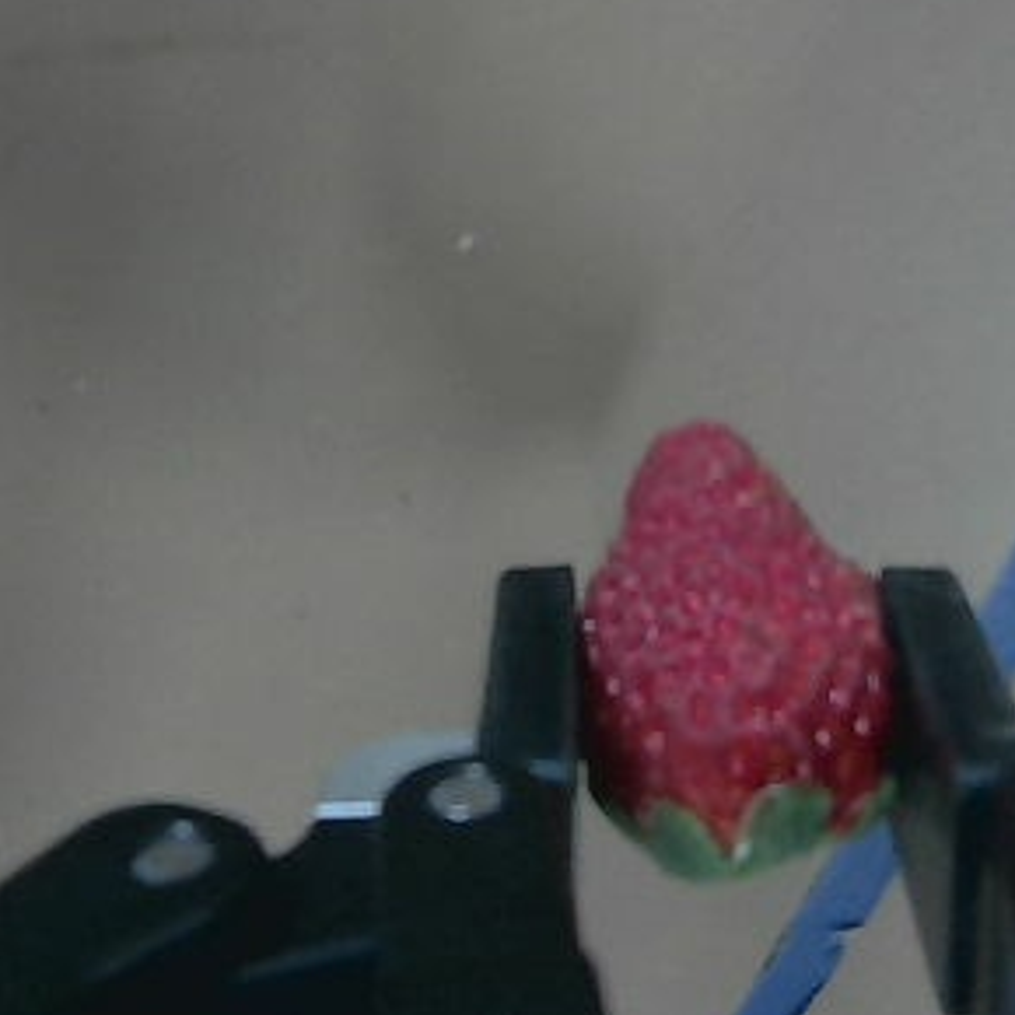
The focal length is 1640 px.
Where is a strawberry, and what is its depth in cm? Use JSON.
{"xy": [736, 649], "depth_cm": 13.9}
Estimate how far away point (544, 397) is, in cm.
16.6
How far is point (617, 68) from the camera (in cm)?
15.1
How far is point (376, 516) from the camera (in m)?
0.169
